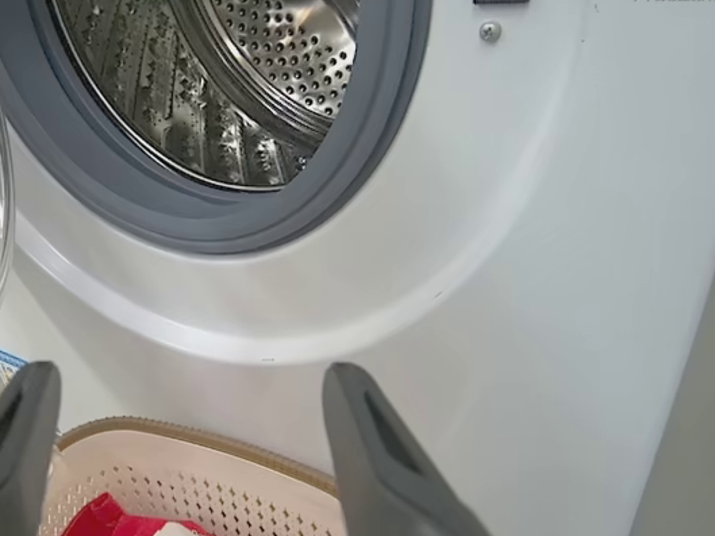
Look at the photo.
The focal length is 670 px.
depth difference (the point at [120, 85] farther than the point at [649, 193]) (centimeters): 23.3
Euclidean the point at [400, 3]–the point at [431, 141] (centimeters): 7.1
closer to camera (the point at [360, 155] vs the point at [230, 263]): point at [360, 155]
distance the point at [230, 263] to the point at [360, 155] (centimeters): 13.8
